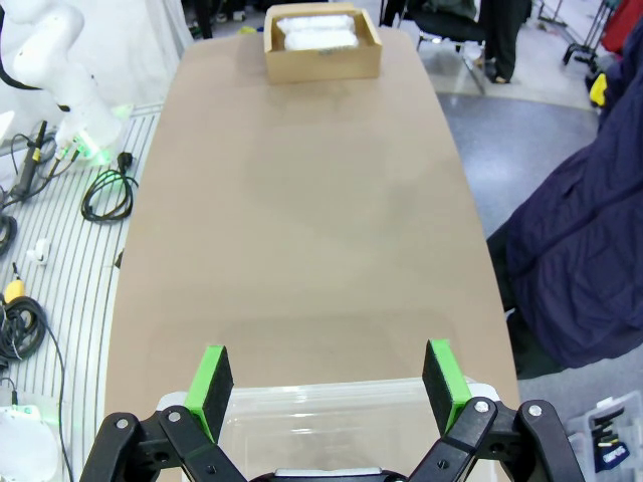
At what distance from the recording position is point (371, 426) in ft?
1.442

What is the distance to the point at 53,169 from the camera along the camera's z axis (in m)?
0.758

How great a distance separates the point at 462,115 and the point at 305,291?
1900 millimetres

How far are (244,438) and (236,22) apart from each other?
2940 mm

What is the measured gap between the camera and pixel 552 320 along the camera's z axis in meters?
0.547

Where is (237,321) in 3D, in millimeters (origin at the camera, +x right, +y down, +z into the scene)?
(-119, 103, 501)

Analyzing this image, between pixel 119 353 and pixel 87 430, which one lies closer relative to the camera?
pixel 119 353

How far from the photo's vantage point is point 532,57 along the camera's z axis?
94.29 inches

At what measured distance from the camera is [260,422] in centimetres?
44.2

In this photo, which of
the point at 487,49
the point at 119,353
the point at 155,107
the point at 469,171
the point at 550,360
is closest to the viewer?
the point at 119,353

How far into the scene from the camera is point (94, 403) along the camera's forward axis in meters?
0.558

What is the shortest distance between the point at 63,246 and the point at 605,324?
3.653ft

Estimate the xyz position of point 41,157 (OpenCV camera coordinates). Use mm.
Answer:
(-841, -276, 845)

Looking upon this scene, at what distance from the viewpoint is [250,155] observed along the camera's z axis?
64.5 centimetres

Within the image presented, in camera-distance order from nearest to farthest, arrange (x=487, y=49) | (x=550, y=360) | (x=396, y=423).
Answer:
1. (x=396, y=423)
2. (x=550, y=360)
3. (x=487, y=49)

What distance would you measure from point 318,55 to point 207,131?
275mm

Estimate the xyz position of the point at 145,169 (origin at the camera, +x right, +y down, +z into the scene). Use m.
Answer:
(-0.342, -0.154, 0.641)

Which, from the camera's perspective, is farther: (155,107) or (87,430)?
(155,107)

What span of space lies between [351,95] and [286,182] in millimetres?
260

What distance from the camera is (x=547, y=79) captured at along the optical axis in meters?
2.243

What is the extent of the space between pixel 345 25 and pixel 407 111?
0.898 ft

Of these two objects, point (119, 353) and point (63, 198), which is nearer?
point (119, 353)

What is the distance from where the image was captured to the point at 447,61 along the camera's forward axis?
2.269 meters
